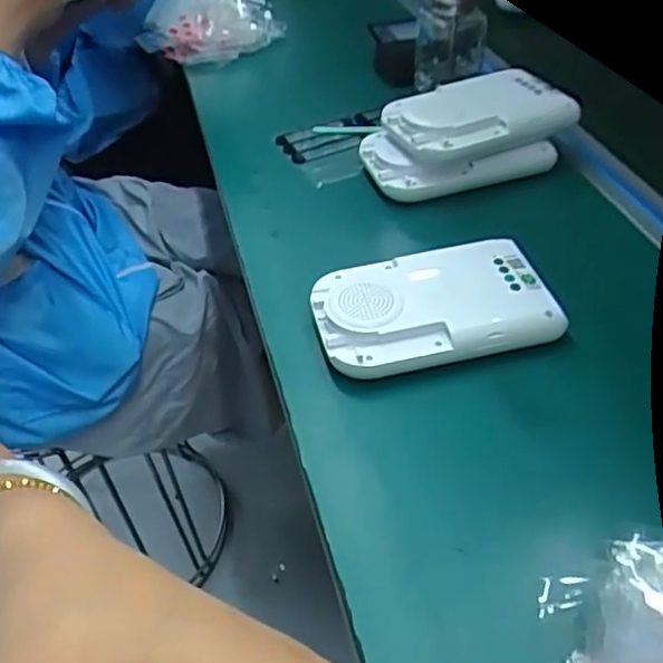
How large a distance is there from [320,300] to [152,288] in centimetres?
37.8

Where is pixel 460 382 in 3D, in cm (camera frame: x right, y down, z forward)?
(8.0, 3.1, 42.1)

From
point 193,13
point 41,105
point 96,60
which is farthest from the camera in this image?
point 96,60

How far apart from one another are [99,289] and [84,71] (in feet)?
1.55

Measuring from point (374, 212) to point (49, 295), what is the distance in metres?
0.36

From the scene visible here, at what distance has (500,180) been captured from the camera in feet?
1.84

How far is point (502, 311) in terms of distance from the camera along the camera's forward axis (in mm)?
425

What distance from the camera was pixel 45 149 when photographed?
1.921 ft

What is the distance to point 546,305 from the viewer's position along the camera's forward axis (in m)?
0.43

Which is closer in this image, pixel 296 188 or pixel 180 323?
pixel 296 188

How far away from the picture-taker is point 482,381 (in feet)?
1.38

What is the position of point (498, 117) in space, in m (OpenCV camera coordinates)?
(0.134, -0.172, 0.545)

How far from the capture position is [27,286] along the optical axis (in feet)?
2.21

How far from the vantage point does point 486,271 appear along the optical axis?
44.6cm

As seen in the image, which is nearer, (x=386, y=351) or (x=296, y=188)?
(x=386, y=351)

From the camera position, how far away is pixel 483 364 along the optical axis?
0.43 metres

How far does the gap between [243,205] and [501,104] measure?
229mm

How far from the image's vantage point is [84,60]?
101.5cm

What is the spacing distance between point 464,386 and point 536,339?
56 mm

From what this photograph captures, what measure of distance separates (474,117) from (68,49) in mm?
748

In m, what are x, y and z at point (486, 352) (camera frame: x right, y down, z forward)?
(0.096, 0.013, 0.421)

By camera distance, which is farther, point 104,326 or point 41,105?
point 104,326

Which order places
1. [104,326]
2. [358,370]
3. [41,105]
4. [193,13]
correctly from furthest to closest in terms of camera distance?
[193,13]
[104,326]
[41,105]
[358,370]
